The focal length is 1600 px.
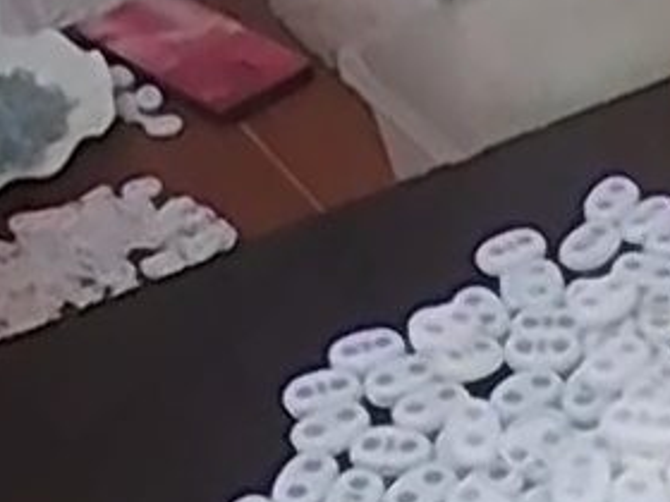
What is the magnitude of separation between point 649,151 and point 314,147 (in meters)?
0.40

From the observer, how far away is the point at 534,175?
58.0 centimetres

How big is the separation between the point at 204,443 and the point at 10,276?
0.33 metres

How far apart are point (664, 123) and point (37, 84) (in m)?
0.56

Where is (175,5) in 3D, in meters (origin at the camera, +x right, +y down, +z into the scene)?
(-0.110, -0.171, 1.124)

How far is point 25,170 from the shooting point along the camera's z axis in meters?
0.97

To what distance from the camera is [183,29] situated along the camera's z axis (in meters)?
1.07

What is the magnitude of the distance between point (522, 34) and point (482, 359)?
0.40 meters

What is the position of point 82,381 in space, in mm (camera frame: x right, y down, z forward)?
(-91, 47, 581)

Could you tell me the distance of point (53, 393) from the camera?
58.0 centimetres

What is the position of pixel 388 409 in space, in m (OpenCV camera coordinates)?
(0.015, 0.045, 0.454)

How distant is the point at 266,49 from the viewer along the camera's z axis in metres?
1.03

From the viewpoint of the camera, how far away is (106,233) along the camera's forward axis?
2.989 feet

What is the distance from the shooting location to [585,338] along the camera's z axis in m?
0.46

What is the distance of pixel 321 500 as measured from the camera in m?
0.43

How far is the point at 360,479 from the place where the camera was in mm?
429
